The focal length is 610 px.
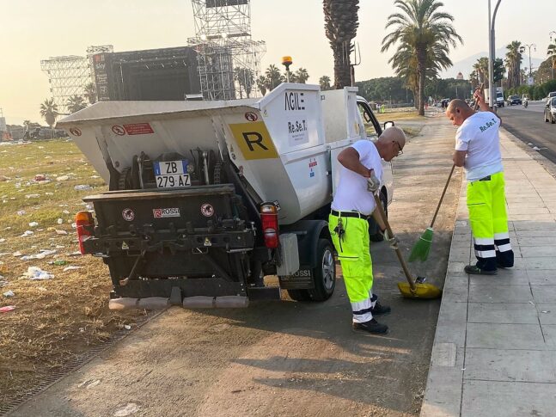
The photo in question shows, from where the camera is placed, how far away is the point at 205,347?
5.12m

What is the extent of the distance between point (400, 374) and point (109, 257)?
284 cm

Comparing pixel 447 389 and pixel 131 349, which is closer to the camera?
pixel 447 389

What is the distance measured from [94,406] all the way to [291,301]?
2.49 meters

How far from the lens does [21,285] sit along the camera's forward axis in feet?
23.3

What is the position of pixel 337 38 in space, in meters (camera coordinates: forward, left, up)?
(23.35, -2.28, 6.52)

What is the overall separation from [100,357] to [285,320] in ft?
5.36

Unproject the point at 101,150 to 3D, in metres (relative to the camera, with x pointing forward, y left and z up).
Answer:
(5.70, 1.60, 0.53)

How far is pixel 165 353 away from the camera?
5.03m

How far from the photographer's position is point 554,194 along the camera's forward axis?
33.2 feet

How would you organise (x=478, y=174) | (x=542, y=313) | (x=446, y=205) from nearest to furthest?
1. (x=542, y=313)
2. (x=478, y=174)
3. (x=446, y=205)

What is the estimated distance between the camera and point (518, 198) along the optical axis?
10150 millimetres

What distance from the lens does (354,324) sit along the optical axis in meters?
5.09

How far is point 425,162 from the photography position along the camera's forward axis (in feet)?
60.6

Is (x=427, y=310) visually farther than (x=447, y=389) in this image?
Yes

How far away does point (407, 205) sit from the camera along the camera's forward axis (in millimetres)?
11121

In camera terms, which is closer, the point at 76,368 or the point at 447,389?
the point at 447,389

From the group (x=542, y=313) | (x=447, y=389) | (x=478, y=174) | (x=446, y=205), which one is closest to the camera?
(x=447, y=389)

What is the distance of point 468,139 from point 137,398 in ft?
12.6

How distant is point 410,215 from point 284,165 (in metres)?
5.29

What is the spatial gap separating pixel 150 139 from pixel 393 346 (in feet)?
9.03

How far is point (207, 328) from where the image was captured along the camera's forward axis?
5.61 m

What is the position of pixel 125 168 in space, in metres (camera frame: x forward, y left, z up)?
(5.73, 1.39, 0.36)
